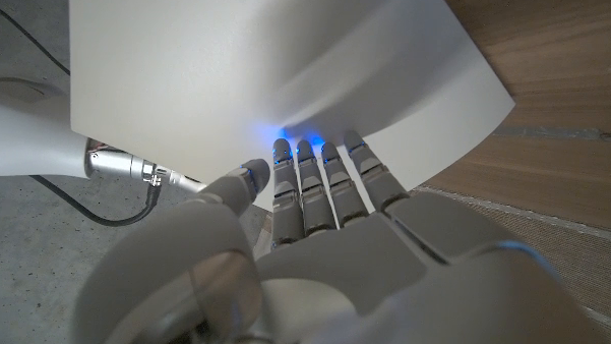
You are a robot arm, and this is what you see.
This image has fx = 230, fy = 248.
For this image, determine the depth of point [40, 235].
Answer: approx. 649 mm
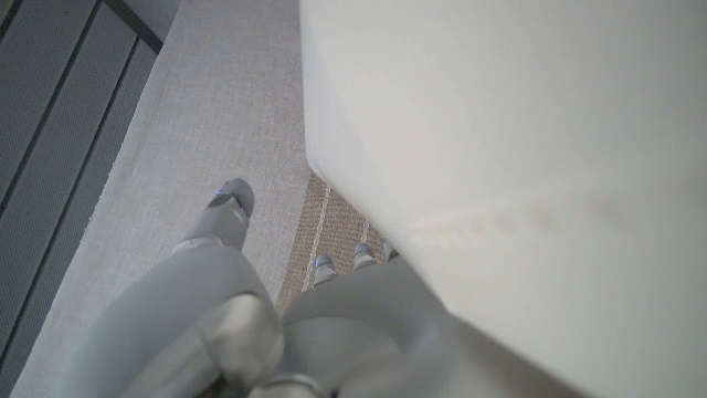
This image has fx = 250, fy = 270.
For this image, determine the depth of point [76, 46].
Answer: approx. 1078 mm
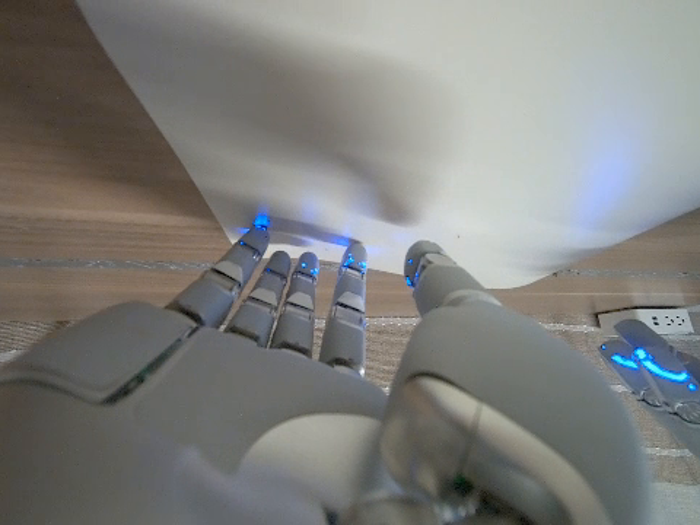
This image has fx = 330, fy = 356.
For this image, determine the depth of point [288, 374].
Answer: approx. 65 mm
